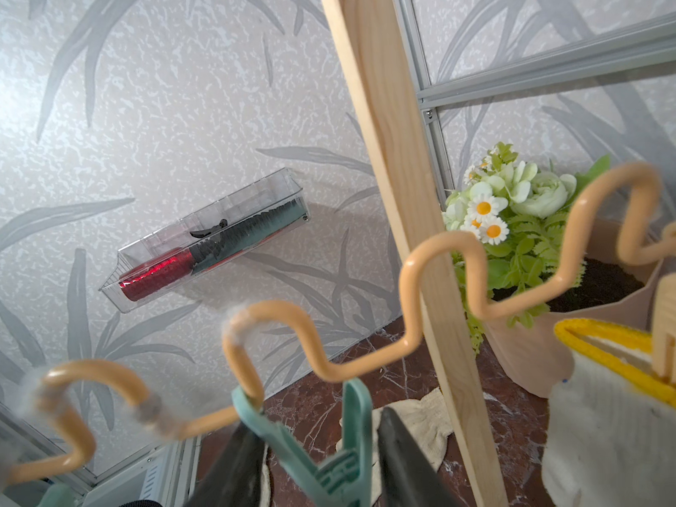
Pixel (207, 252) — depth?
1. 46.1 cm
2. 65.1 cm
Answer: 1
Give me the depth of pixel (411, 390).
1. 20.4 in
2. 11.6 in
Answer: 1
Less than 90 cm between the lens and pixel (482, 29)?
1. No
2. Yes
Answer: 2
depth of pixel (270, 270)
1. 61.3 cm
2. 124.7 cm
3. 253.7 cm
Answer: 1
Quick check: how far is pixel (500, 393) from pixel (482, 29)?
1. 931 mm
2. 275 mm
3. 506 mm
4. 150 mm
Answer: 3
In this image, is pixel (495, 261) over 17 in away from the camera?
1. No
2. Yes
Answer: 1
